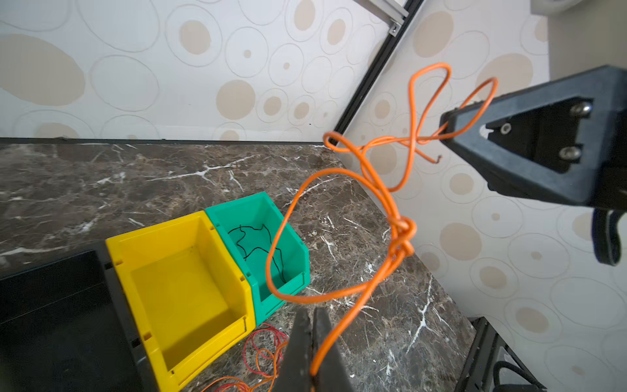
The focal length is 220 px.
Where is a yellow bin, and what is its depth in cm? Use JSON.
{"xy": [186, 286], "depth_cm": 33.8}
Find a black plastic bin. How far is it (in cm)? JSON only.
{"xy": [70, 343], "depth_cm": 25.0}
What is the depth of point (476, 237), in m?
0.61
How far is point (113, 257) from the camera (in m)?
0.26
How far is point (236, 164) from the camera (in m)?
0.56
